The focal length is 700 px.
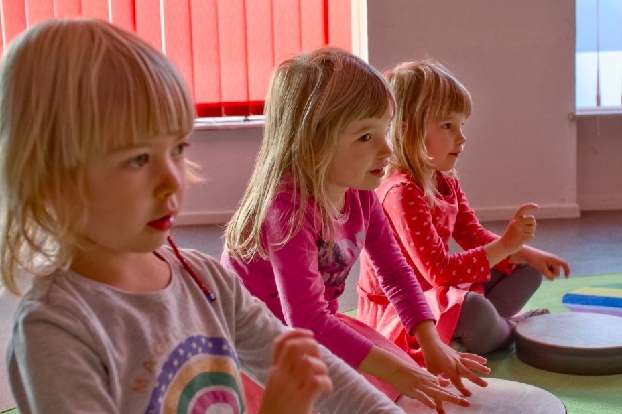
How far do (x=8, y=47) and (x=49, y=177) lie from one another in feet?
0.44

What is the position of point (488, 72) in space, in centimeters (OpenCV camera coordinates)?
(89, -68, 351)

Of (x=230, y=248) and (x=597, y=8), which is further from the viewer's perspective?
(x=597, y=8)

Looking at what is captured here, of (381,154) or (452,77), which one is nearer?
(381,154)

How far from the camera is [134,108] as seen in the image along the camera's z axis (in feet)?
2.10

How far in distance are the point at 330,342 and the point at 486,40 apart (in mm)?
2715

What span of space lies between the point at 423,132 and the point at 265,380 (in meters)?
0.96

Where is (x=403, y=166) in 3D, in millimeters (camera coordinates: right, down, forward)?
(221, -97, 1678)

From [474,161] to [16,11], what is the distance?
8.14 feet

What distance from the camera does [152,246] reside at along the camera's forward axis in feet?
2.25

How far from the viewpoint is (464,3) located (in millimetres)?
3459

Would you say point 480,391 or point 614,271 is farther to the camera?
point 614,271

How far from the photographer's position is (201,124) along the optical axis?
3.82 meters

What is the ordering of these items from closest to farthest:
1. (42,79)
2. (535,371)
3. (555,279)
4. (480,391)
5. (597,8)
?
(42,79) < (480,391) < (535,371) < (555,279) < (597,8)

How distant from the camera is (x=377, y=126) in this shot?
1.24 meters

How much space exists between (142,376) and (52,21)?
349 mm

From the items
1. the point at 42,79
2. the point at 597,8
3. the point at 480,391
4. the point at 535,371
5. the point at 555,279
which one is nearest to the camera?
the point at 42,79

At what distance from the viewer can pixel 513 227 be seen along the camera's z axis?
1.59 meters

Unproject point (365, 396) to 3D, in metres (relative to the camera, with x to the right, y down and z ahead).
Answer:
(0.06, 0.22, 0.79)

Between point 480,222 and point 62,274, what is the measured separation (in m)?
3.12

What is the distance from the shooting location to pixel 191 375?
2.37ft

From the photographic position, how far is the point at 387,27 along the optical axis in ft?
11.5

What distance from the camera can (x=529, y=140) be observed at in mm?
3561
